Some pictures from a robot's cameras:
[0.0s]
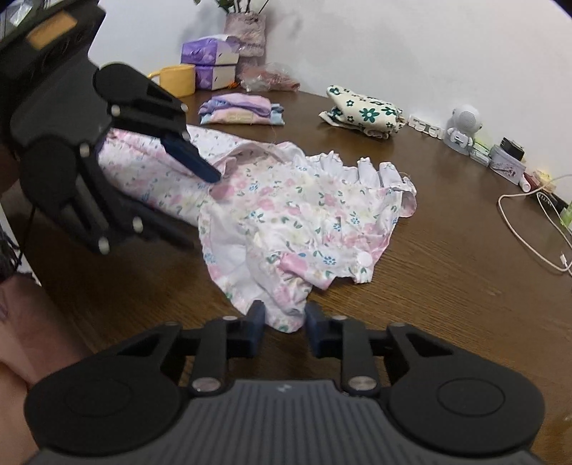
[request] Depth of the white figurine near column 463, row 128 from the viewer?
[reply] Approx. 53.2 cm.
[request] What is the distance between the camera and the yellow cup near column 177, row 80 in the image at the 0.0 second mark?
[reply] Approx. 53.2 cm.
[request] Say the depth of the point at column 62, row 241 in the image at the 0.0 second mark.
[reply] Approx. 19.5 cm.
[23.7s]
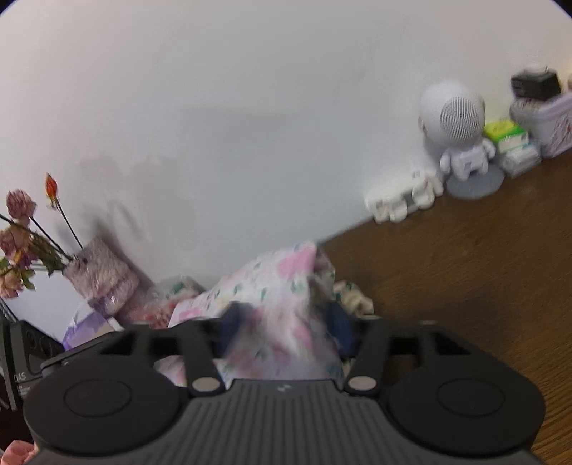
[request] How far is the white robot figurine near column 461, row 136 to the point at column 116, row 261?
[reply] Approx. 63.3 cm.
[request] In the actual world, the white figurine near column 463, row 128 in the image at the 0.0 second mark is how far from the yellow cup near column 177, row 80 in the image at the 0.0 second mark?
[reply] Approx. 73.4 cm.
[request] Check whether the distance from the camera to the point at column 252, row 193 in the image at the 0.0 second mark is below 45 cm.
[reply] Yes.
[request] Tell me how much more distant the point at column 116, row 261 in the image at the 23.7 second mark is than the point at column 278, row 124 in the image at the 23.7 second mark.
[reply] Approx. 16.5 cm.
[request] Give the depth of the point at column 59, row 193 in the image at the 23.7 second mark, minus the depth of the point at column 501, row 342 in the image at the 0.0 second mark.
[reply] 29.0 cm.
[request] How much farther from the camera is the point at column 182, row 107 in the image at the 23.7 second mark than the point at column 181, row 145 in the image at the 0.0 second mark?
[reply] 13.3 cm.
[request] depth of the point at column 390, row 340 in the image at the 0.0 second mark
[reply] Approx. 8.1 cm.
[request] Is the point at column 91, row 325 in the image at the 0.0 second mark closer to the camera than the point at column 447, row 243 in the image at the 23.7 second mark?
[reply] Yes.
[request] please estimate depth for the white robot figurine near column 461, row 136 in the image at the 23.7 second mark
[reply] Approx. 22.4 cm.
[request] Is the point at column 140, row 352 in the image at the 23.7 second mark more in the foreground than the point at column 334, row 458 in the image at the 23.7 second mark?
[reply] No.
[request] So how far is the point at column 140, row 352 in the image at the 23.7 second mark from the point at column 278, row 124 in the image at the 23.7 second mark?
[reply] Approx. 32.1 cm.
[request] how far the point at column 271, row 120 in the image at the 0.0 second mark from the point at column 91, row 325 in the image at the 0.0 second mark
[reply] Approx. 41.1 cm.
